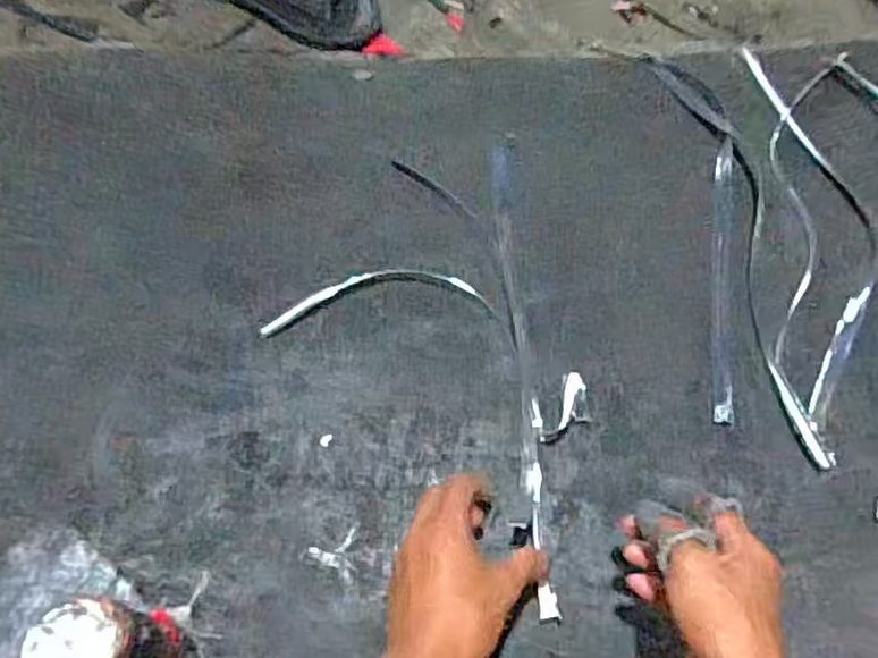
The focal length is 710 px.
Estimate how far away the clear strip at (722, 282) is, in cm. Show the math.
Edges: (722, 142), (722, 425)
True size ≈ 27.1 cm
Apparent size = 425 − 142 = 283 px
Distance = focal length × true size / apparent size = 710 × 27.1 / 283 = 68.0 cm
